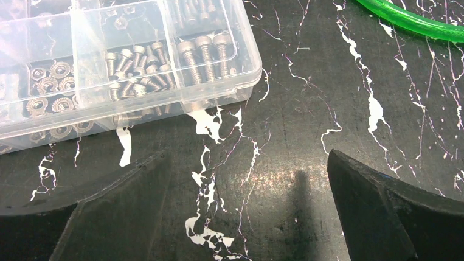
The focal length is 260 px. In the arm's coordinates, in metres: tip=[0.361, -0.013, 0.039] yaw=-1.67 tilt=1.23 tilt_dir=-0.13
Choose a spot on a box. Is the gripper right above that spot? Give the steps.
Box: pixel (121, 54)
Where the gripper would land: (245, 164)
Gap right in the picture ~ -0.077 m
Gap up in the picture ~ 0.059 m
Picture right, in the arm's axes = (cos(yaw), sin(yaw)) = (cos(-1.67), sin(-1.67)) = (-0.099, -0.995)
Picture up, in the arm's axes = (-sin(yaw), cos(yaw)) = (0.995, -0.099)
Move = gap right * picture right + gap up * picture up = -0.077 * (-0.099, -0.995) + 0.059 * (0.995, -0.099) = (0.066, 0.071) m
Target = tip + move = (0.361, -0.013) + (0.066, 0.071) = (0.427, 0.058) m
Length of the move = sqrt(0.066**2 + 0.071**2) = 0.097 m
Lined up (within 0.02 m)? 0.097 >= 0.02, so no
